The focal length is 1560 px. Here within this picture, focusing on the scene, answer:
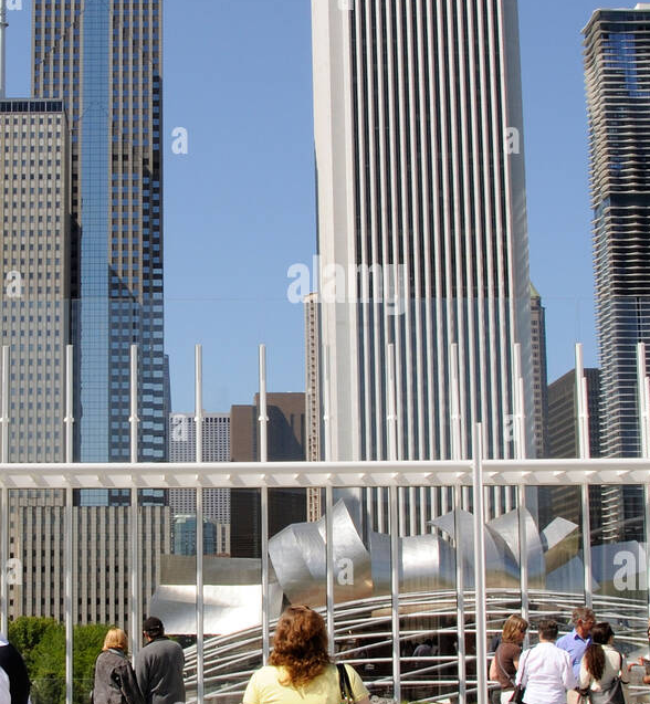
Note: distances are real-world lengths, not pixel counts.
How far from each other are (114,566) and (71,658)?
53.2 meters

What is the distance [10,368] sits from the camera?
66.9 ft

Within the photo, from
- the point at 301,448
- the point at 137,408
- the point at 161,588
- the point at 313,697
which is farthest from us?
the point at 161,588

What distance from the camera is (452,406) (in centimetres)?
1521

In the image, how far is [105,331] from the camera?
35.7 metres

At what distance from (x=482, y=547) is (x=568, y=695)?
1540mm

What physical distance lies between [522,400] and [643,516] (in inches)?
197

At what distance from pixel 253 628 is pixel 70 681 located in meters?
23.7

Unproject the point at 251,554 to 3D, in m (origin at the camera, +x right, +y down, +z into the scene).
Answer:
(-0.97, 2.68, 20.75)

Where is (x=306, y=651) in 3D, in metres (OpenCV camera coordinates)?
(-0.08, 1.25, 6.53)

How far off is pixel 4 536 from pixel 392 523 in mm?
4581

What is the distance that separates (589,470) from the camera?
14891mm

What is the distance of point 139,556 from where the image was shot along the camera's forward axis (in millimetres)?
14936

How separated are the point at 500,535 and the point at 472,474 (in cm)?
2570

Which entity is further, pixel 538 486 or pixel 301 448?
pixel 301 448

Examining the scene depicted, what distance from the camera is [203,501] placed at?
16097 mm

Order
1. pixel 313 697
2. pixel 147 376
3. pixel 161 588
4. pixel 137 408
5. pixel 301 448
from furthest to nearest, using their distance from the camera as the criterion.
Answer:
pixel 147 376
pixel 161 588
pixel 301 448
pixel 137 408
pixel 313 697

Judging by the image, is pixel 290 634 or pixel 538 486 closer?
pixel 290 634

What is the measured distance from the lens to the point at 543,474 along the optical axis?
15046mm

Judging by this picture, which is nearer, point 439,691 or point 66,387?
point 66,387

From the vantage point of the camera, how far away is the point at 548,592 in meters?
29.4

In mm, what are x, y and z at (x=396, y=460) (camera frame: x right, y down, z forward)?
(676, 1027, 14807)

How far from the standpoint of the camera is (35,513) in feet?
214
